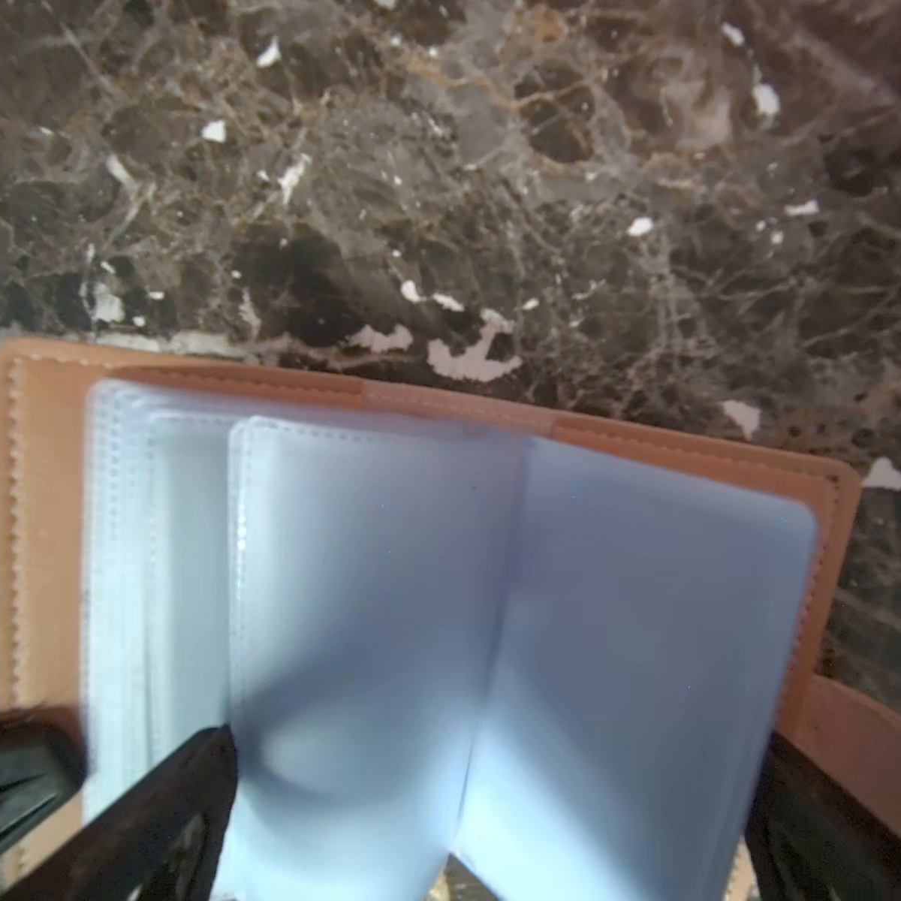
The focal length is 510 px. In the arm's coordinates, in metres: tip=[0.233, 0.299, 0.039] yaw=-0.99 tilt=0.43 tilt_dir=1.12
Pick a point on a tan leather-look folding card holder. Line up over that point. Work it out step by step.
Tan leather-look folding card holder: pixel (28, 617)
Where the gripper would land: (498, 707)
Offset right in the picture ≈ -0.072 m
Offset up in the picture ≈ 0.027 m
Picture right, in the arm's axes = (cos(yaw), sin(yaw)) = (cos(-0.99), sin(-0.99)) = (0.549, -0.836)
Picture up, in the arm's axes = (-sin(yaw), cos(yaw)) = (0.836, 0.549)
Move = offset right × picture right + offset up × picture up = -0.072 × (0.549, -0.836) + 0.027 × (0.836, 0.549) = (-0.017, 0.075) m
Goal = tip + move = (0.233, 0.299) + (-0.017, 0.075) = (0.216, 0.374) m
Distance to move = √((-0.017)² + 0.075²) = 0.077 m
Lined up before moving (within 0.02 m)? 0.077 ≥ 0.02, so no
